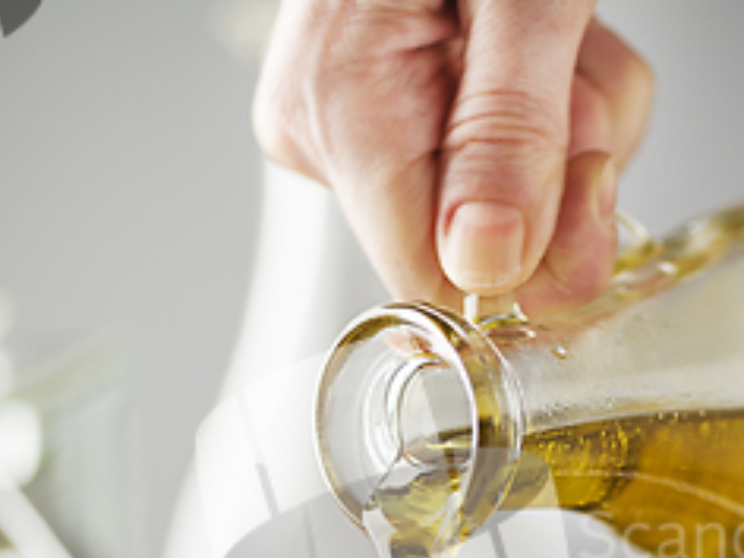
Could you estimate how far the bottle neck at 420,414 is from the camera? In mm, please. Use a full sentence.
The bottle neck at 420,414 sits 409 millimetres from the camera.
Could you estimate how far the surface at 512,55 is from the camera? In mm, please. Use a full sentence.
The surface at 512,55 sits 451 millimetres from the camera.
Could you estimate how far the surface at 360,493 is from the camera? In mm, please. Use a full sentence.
The surface at 360,493 sits 408 millimetres from the camera.
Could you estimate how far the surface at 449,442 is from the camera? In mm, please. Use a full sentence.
The surface at 449,442 sits 408 millimetres from the camera.
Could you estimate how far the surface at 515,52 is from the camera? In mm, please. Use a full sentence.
The surface at 515,52 sits 451 millimetres from the camera.
